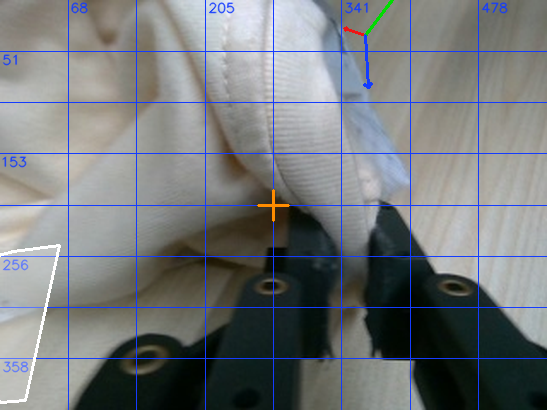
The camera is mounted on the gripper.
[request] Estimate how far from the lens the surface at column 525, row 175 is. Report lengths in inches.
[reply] About 5.5 in
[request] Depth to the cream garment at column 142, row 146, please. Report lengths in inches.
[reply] About 3.4 in
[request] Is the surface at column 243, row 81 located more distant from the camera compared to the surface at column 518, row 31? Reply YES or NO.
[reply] NO
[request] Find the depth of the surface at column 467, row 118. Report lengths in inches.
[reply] About 6.1 in
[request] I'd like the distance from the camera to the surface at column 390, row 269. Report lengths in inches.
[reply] About 2.8 in
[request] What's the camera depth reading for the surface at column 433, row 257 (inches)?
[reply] About 4.9 in
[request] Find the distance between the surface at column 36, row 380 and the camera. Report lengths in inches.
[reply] About 4.3 in
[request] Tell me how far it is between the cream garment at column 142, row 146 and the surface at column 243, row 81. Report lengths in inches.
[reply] About 1.2 in
